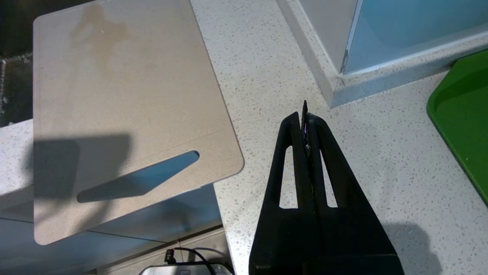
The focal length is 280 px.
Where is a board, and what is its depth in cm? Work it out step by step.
Position in the image: (121, 96)
Edges: (33, 134), (213, 71)
Size in the image = sqrt((213 - 33)^2 + (134 - 71)^2) = 191 px
Actual size: about 24.8 cm
Distance from the camera = focal length * actual size / size in the image = 280 * 24.8 / 191 = 36.4 cm
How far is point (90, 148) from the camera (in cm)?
34.8
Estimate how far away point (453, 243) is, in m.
0.294
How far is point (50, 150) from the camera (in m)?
0.348
